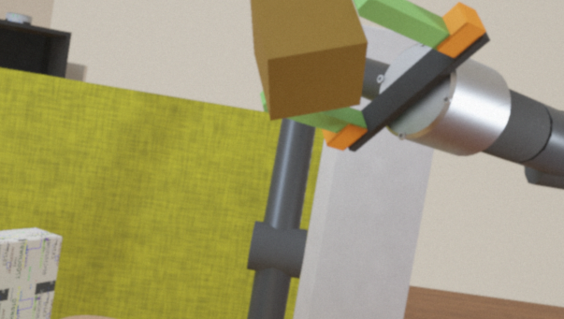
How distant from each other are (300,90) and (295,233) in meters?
0.45

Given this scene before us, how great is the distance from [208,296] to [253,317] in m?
0.30

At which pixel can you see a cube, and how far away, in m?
(308,46), 0.315 m

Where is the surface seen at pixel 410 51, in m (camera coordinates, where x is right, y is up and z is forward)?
(0.073, 0.061, 0.400)

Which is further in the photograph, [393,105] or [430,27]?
[393,105]

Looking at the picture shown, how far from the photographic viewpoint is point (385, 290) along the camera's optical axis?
1799 mm

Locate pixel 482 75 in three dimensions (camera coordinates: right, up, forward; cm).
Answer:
(11.1, 4.7, 39.0)

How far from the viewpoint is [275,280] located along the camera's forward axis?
765 millimetres

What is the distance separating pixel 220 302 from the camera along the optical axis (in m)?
1.07

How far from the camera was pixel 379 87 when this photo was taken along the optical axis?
0.69 meters

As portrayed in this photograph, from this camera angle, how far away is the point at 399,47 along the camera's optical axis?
1.74m

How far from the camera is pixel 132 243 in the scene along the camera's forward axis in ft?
3.41

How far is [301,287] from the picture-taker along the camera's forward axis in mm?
1903

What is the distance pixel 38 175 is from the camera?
3.311 feet

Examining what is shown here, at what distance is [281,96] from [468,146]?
0.13 meters

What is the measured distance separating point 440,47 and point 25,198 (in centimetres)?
80.7
